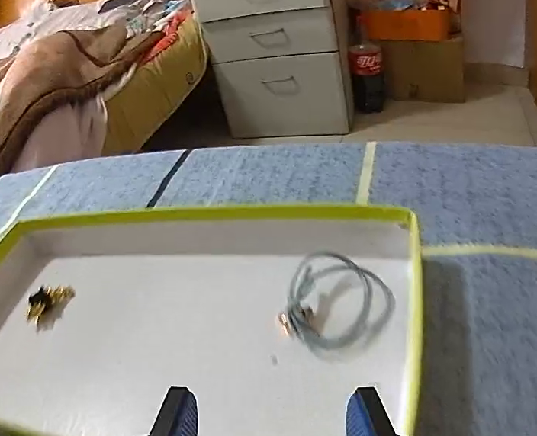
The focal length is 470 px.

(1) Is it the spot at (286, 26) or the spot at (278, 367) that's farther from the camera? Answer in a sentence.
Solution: The spot at (286, 26) is further away.
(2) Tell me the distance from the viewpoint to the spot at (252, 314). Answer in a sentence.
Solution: I'd estimate 0.240 metres.
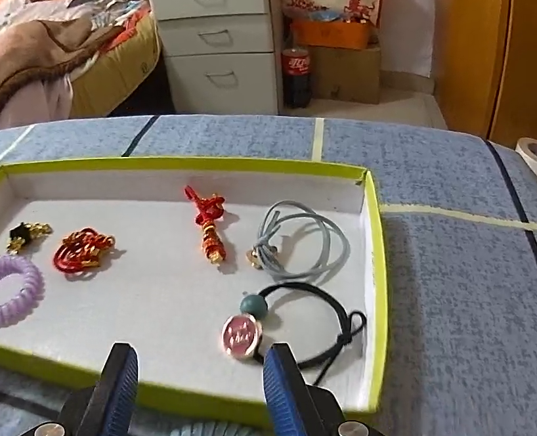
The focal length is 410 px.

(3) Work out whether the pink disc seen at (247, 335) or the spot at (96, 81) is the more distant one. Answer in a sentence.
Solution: That's the spot at (96, 81).
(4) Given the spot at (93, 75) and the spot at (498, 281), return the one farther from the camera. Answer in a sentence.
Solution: The spot at (93, 75) is farther.
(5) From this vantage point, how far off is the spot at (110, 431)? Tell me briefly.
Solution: Estimated at 0.074 metres.
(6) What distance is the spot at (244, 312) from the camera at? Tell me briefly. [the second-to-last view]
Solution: Approximately 0.242 metres.
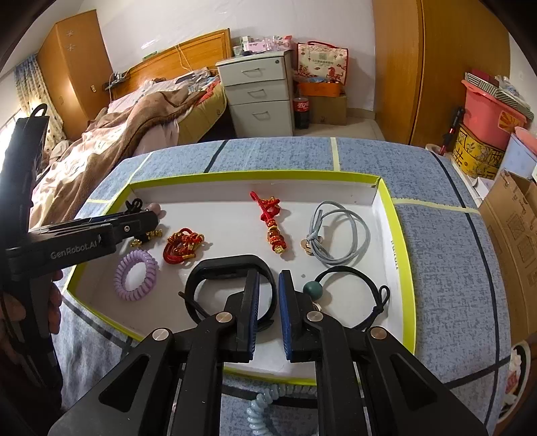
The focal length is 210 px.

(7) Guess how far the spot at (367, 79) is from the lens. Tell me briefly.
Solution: About 1.123 metres from the camera.
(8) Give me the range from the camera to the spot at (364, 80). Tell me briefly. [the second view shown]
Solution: 1.483 metres from the camera.
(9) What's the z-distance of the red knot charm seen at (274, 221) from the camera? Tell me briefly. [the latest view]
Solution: Roughly 0.158 metres from the viewpoint.
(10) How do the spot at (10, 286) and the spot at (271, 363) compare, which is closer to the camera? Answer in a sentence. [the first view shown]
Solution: The spot at (271, 363) sits closer.
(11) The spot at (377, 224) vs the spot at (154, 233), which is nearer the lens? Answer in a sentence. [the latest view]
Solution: The spot at (377, 224) is closest.
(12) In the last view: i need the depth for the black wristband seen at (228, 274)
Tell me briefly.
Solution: Roughly 0.140 metres.
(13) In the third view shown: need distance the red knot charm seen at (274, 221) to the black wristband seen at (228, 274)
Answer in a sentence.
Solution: The distance is about 0.052 metres.
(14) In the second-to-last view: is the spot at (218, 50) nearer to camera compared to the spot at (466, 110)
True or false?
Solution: False.
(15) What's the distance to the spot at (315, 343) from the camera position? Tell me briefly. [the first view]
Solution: 0.217 metres, roughly.
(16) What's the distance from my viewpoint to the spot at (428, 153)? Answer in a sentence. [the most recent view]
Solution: The spot at (428, 153) sits about 0.212 metres away.
